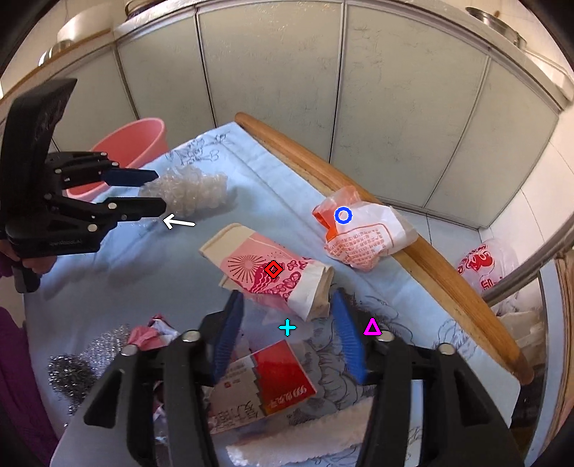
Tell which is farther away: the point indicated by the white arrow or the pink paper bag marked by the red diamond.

point indicated by the white arrow

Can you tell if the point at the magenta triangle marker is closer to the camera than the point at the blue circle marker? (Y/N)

Y.

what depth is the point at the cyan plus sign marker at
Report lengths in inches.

5.8

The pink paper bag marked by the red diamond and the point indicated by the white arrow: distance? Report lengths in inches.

5.5

